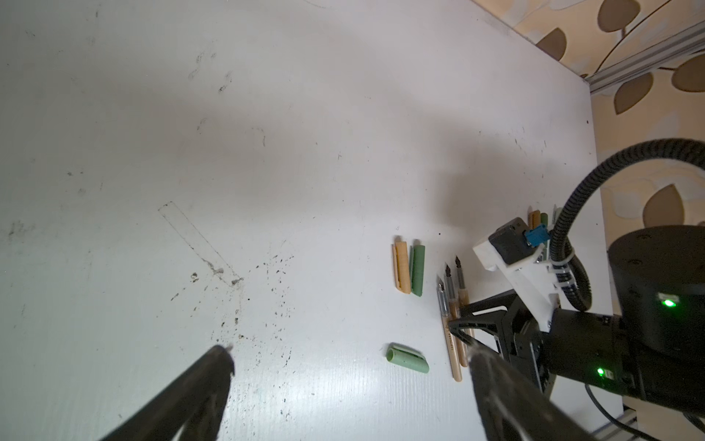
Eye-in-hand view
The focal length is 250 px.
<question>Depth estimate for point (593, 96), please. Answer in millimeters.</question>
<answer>644</answer>
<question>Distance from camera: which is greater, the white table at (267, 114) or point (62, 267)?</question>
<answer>white table at (267, 114)</answer>
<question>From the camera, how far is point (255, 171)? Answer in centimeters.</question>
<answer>23.8</answer>
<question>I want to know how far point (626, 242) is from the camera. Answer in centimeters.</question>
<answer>18.0</answer>
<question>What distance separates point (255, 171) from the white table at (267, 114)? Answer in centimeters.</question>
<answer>5.8</answer>
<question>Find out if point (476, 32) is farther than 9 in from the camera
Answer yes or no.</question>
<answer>yes</answer>
